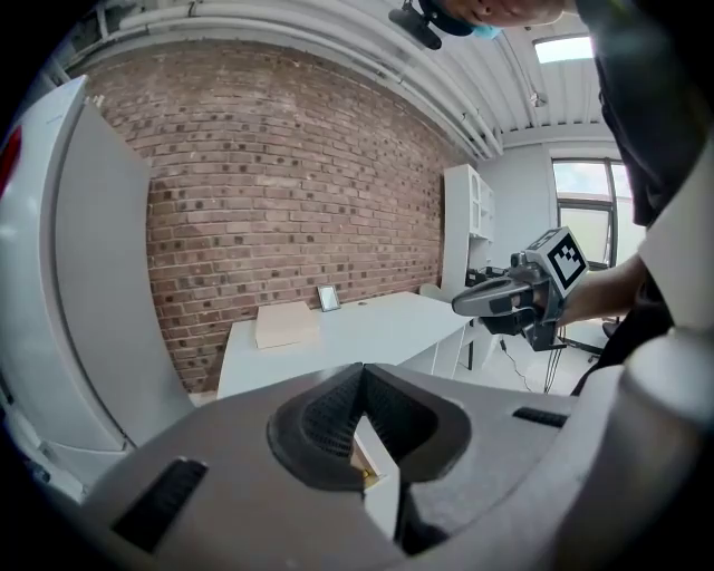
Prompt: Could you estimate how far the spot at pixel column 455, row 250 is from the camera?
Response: 1446 mm

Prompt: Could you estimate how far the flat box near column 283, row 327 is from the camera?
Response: 579 mm

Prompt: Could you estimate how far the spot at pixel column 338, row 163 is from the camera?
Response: 870 mm

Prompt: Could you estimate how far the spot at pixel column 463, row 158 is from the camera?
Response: 1726 mm

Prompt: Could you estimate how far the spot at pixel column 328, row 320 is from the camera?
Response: 796 mm

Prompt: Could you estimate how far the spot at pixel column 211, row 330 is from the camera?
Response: 644 mm

